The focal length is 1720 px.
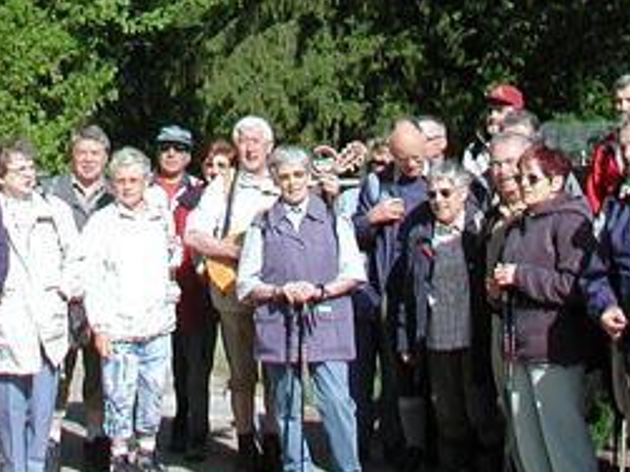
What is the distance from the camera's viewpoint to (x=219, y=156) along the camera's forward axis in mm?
10265

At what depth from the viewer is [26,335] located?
28.3 ft

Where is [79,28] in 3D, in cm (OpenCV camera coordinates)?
(-451, -396, 3263)

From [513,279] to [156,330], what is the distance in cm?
238

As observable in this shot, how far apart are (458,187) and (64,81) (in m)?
24.3

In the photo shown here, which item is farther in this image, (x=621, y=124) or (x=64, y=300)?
(x=64, y=300)

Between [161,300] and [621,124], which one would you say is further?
[161,300]

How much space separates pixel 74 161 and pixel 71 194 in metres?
0.22

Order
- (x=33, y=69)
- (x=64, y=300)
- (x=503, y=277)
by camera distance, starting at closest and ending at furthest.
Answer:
(x=503, y=277) → (x=64, y=300) → (x=33, y=69)

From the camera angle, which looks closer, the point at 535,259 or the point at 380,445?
the point at 535,259

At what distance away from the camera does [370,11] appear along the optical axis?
104 feet

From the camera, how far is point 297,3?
30.9 m

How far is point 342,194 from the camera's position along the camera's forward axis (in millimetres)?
10327

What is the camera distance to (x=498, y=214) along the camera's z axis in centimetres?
800

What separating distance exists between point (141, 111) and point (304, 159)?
26.5 meters

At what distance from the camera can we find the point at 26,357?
860 cm

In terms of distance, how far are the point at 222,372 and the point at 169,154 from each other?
3.35m

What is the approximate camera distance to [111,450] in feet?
29.9

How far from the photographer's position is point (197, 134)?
33398 mm

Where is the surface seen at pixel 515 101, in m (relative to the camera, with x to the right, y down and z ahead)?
(1.15, -0.77, 9.82)

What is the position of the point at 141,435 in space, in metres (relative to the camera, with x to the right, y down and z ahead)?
(-0.92, 1.06, 9.08)

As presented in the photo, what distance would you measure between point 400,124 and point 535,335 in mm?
1970

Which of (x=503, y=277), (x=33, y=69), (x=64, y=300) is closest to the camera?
(x=503, y=277)
